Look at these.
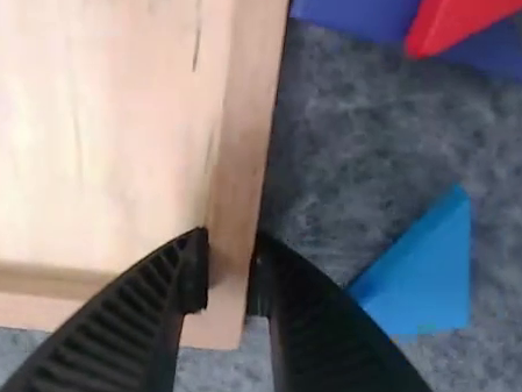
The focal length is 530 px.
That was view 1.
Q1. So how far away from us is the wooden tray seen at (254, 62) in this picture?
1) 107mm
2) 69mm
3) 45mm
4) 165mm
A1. 1

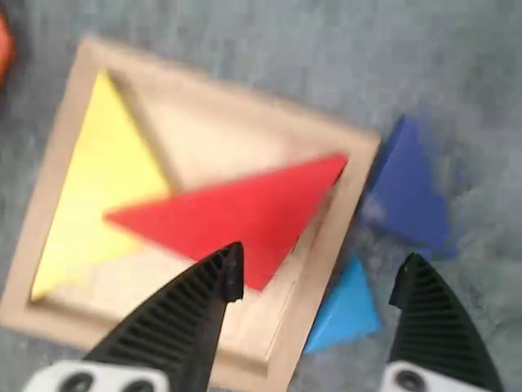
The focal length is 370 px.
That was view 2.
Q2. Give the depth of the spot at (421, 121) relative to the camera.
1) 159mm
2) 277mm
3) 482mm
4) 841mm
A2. 1

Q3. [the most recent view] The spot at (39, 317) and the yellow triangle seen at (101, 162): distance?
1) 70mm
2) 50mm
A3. 1

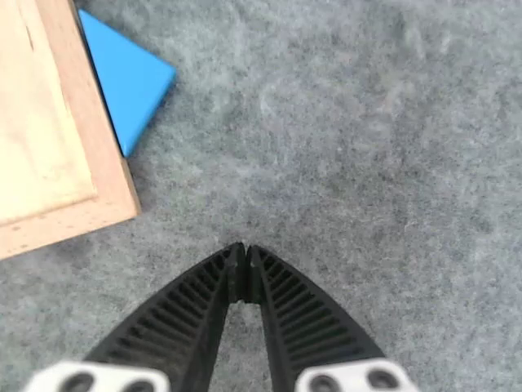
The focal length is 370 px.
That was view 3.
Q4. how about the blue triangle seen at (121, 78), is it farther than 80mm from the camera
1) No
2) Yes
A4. 2

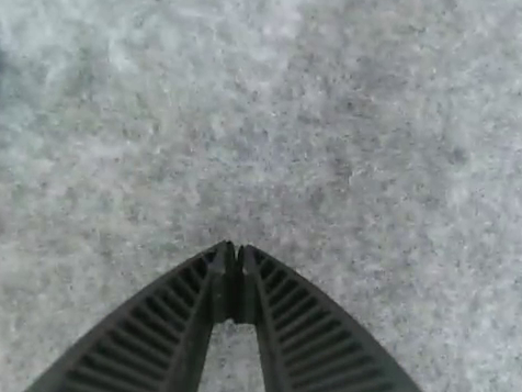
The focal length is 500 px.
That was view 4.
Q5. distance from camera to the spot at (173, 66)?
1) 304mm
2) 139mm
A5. 2

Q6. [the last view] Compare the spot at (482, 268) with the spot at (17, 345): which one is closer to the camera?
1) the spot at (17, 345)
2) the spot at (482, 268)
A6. 1

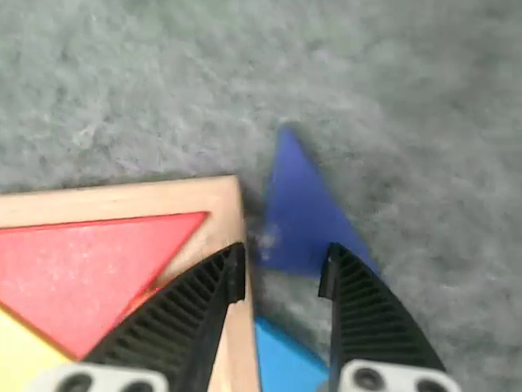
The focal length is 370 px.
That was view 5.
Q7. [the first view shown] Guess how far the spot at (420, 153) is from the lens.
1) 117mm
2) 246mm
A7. 1

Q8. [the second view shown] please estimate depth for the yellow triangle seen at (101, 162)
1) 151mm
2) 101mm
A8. 1

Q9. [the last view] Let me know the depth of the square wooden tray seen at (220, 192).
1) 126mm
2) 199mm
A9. 1

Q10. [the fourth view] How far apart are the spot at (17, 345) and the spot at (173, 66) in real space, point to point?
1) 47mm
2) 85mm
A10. 2

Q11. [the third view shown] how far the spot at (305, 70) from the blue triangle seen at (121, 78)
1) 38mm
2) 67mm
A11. 2

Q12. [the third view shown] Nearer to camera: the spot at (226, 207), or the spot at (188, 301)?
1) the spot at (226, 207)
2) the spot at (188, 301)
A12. 2

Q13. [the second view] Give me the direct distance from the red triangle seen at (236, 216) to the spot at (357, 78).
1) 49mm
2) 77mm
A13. 2

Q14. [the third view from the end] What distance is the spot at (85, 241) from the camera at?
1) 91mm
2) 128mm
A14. 2

